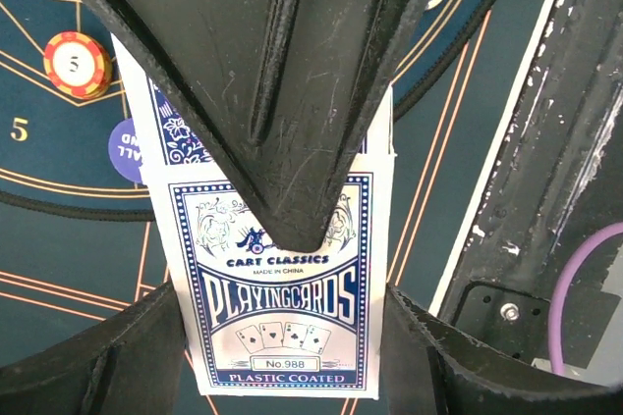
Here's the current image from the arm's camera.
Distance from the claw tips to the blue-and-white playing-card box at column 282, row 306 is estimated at 2 cm.
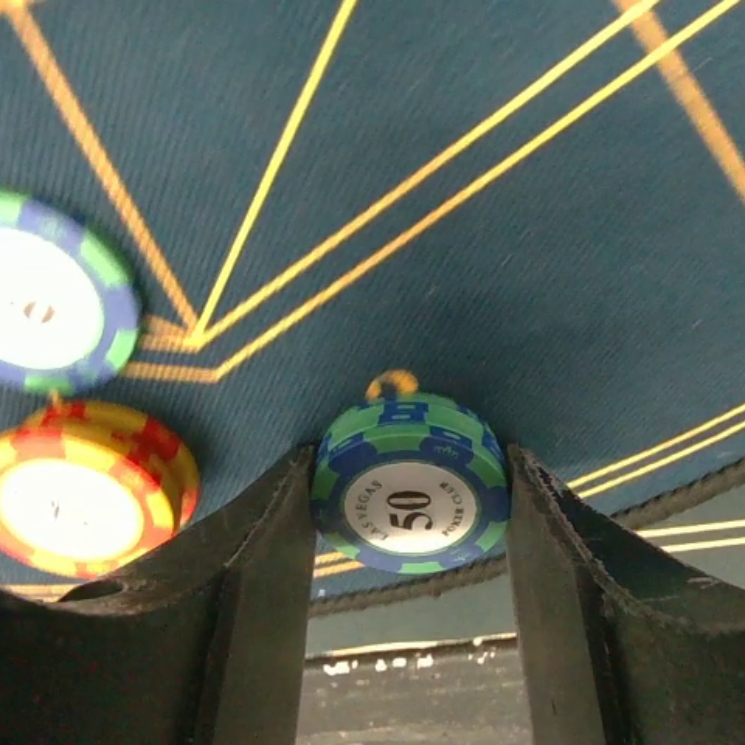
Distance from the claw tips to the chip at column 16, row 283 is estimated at 9 cm.
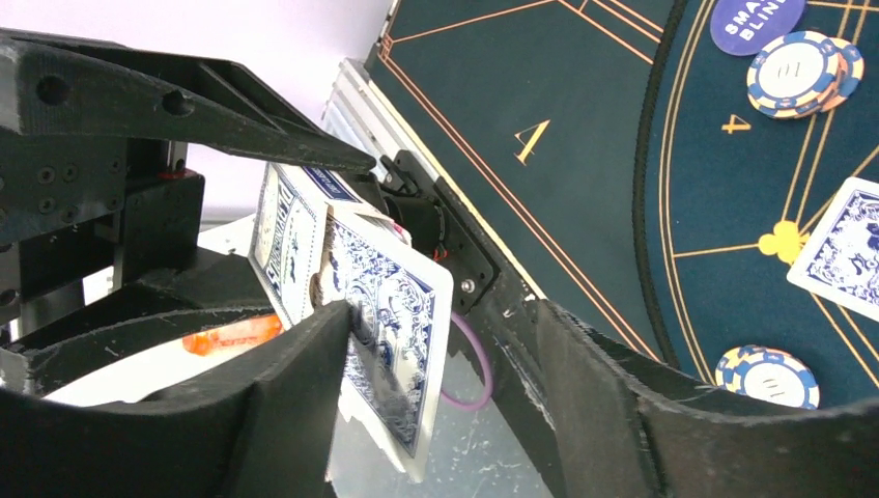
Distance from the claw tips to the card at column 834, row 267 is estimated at 23 cm.
